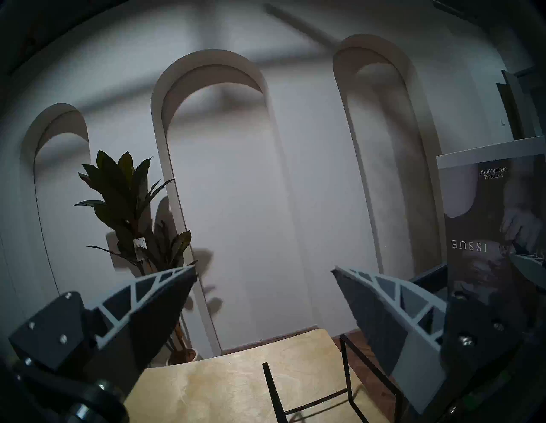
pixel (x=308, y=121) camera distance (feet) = 5
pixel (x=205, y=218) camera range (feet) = 5
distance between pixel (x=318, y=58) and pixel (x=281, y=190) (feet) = 3
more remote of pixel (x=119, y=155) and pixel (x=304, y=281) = pixel (x=304, y=281)
